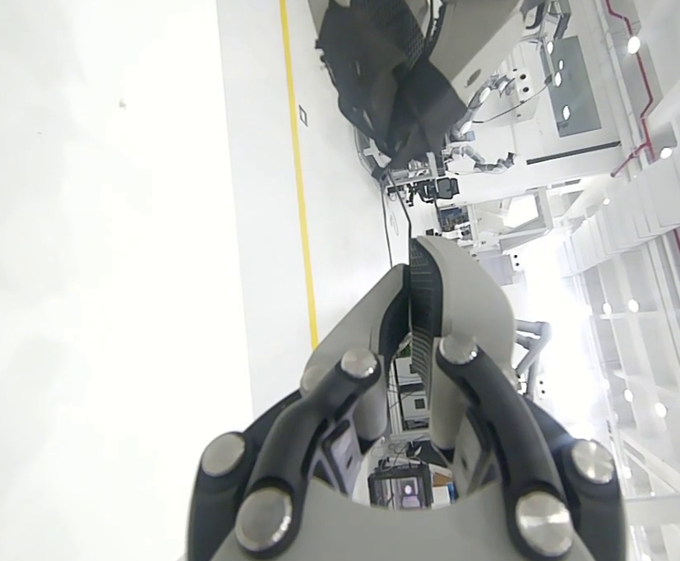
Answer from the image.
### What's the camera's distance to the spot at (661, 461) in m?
4.93 metres

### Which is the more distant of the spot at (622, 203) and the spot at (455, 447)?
The spot at (622, 203)

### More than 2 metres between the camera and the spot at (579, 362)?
Yes

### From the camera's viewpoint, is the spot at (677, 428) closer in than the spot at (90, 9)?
No

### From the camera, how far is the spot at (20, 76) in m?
0.35 metres

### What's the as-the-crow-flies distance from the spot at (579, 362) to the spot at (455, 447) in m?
7.25 metres

